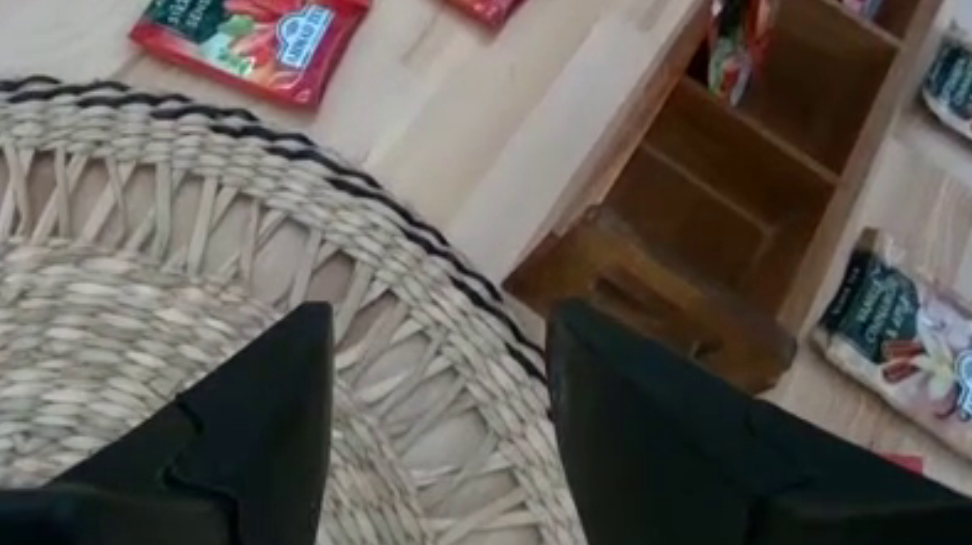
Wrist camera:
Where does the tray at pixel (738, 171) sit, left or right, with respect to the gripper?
right
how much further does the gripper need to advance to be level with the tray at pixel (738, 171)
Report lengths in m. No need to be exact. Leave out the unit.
0.18
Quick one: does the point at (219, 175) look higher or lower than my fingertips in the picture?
higher
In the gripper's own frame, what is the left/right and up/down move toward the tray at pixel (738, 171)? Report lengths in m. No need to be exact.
right 0.12; down 0.03
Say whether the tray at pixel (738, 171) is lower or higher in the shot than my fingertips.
higher
